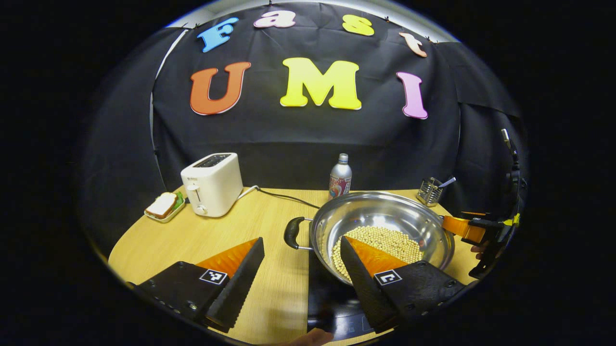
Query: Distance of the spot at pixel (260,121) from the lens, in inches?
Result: About 22.9 in
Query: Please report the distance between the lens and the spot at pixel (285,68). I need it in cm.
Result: About 49.8 cm
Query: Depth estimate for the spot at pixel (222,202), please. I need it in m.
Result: About 0.374 m
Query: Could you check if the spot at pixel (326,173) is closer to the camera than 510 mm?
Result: No
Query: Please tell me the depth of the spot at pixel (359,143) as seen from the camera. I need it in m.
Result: About 0.638 m
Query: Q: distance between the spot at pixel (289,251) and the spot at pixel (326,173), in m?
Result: About 0.457 m
